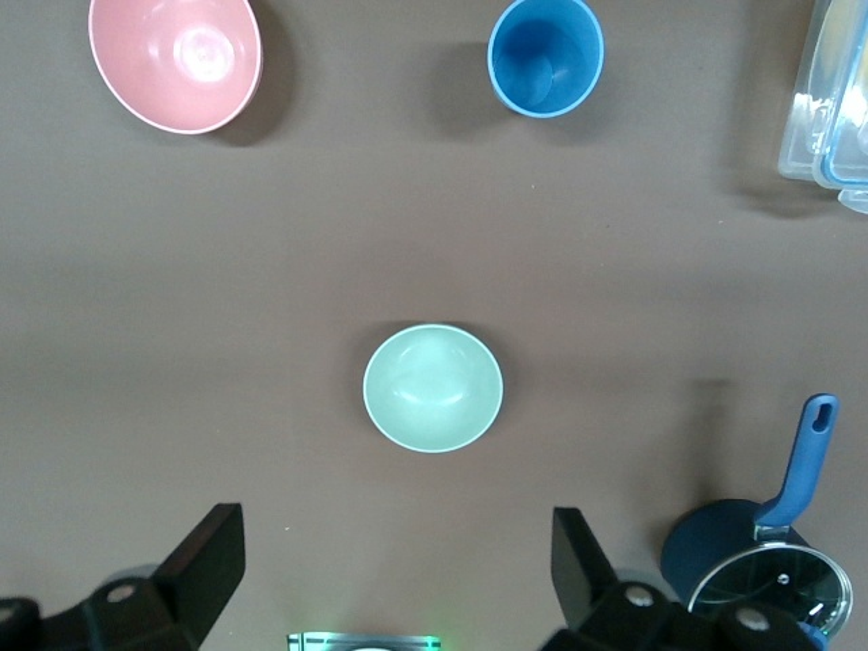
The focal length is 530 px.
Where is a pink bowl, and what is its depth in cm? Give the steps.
Location: (179, 61)
Opposite edges: (98, 67), (261, 67)
Apparent span = 261 - 98 = 163 px
Physical span ≈ 13.2 cm
Distance = focal length · physical span / apparent span = 530 · 13.2 / 163 = 42.9 cm
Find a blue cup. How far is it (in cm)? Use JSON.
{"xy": [547, 41], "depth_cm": 44.5}
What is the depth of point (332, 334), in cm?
55.2
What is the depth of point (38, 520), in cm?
61.7
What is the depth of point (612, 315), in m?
0.55
